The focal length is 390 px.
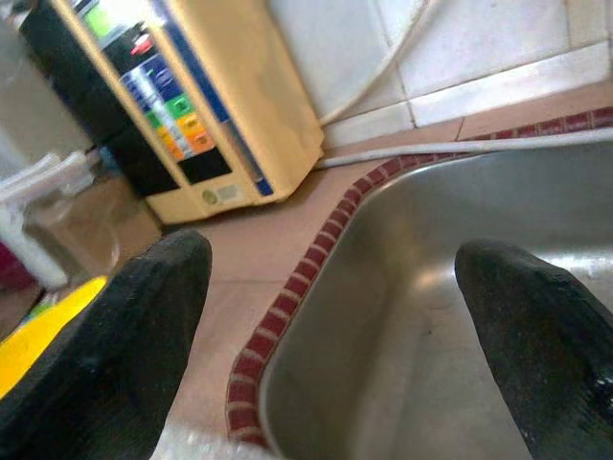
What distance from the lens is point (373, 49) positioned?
1.412ft

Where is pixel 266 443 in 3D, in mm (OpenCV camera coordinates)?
(-22, 126, 222)

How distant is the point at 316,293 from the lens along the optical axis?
0.320 m

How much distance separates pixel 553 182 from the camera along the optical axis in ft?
1.113

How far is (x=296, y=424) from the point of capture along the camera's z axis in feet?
0.875

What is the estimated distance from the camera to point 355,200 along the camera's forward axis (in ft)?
1.299

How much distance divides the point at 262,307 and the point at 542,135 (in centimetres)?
28.1

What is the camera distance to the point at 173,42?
34.0 centimetres

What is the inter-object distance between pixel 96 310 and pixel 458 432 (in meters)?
0.337

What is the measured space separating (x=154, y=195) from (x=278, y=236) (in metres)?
0.194

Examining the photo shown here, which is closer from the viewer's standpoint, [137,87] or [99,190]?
[137,87]

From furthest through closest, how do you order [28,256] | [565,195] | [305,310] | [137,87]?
[28,256]
[137,87]
[565,195]
[305,310]

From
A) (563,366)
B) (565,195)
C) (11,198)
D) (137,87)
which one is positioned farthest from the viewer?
(11,198)

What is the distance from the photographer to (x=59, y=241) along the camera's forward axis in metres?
0.433

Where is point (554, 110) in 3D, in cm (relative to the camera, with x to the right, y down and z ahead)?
(23.2, -10.7, 35.2)

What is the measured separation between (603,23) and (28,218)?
2.010 feet

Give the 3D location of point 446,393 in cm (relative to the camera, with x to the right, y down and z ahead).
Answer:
(12.8, 15.0, 34.2)

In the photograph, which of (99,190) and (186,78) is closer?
(186,78)

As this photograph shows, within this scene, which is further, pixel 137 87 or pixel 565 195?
pixel 137 87

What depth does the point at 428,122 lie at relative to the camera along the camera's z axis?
45.0 cm

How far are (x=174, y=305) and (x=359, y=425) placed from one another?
12.53 inches

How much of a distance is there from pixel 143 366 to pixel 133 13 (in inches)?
14.49

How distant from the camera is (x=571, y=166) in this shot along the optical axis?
1.064ft
